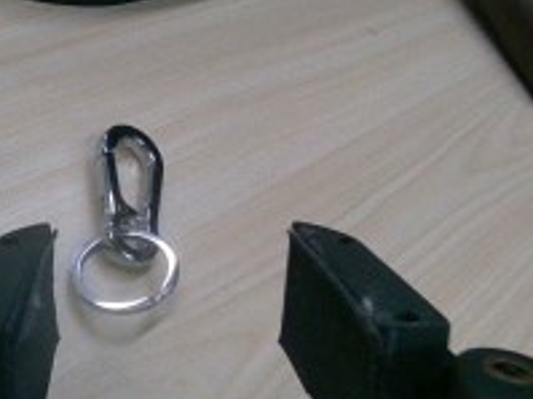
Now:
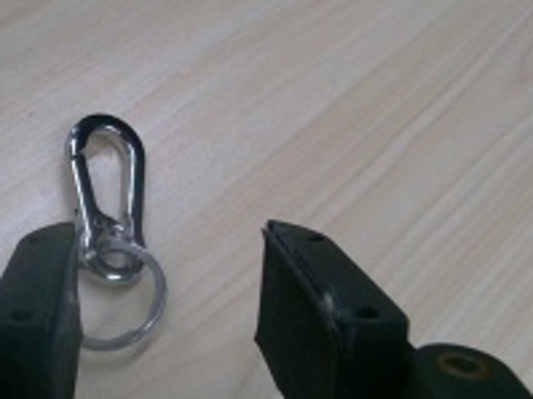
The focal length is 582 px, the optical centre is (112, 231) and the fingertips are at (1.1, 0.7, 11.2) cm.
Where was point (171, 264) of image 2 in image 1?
[180, 258]
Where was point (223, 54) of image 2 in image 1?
[231, 106]
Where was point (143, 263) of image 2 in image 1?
[157, 250]
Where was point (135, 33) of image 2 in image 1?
[159, 77]
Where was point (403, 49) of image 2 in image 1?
[377, 129]
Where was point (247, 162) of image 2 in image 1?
[248, 190]
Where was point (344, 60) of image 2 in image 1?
[330, 128]
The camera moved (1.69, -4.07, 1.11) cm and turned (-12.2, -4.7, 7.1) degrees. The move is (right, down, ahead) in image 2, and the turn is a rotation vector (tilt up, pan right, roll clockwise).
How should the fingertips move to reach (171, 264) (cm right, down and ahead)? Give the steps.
In image 1: (180, 258)
Lens distortion: small
With the camera's turn undone = (180, 258) rotated by (12.2, 4.7, -7.1) degrees = (225, 121)
Disparity in y = 121 - 264 = -143 px
Pixels from centre = 121 - 231 = -110 px
Depth = (focal length * move down - pixels from centre * move ahead) / disparity = (582 * (-4.07) - (-110) * 1.11) / (-143) = (-2368.74 - (-122.1)) / (-143) = -2246.64 / (-143) = 15.7 cm
Right of the camera = (x - centre x) * depth / focal length = (171 - 112) * 15.7 / 582 = 1.6 cm
Down from the camera = (y - centre y) * depth / focal length = (264 - 231) * 15.7 / 582 = 0.9 cm
Offset = (right, down, depth) - fingertips = (1.6, 0.9, 15.7) - (1.1, 0.7, 11.2) = (0.5, 0.2, 4.5) cm
Between the fingers? no
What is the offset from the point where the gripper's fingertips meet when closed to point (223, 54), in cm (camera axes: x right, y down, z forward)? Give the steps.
In image 1: (231, 106)
Lens distortion: small
With the camera's turn undone = (231, 106) rotated by (12.2, 4.7, -7.1) degrees = (267, -55)
Disparity in y = -55 - 54 = -109 px
Pixels from centre = -55 - 231 = -286 px
Depth = (focal length * move down - pixels from centre * move ahead) / disparity = (582 * (-4.07) - (-286) * 1.11) / (-109) = (-2368.74 - (-317.46)) / (-109) = -2051.28 / (-109) = 18.8 cm
Right of the camera = (x - centre x) * depth / focal length = (223 - 112) * 18.8 / 582 = 3.6 cm
Down from the camera = (y - centre y) * depth / focal length = (54 - 231) * 18.8 / 582 = -5.7 cm
Offset = (right, down, depth) - fingertips = (3.6, -5.7, 18.8) - (1.1, 0.7, 11.2) = (2.5, -6.4, 7.6) cm
Between the fingers? no
